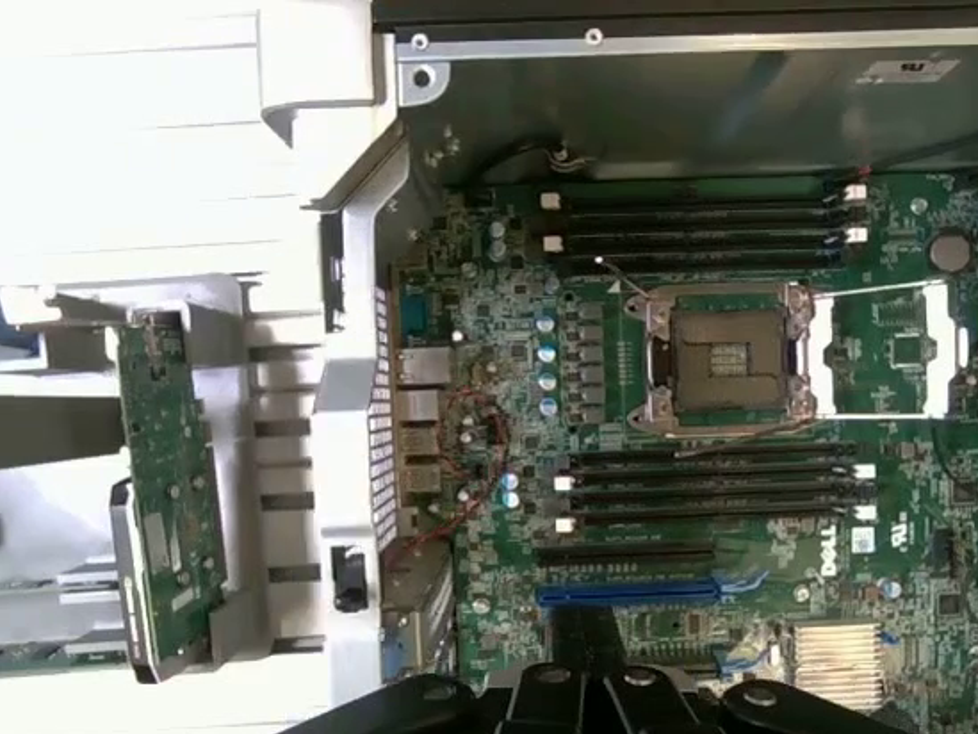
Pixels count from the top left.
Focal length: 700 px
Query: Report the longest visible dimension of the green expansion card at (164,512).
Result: 16.2 centimetres
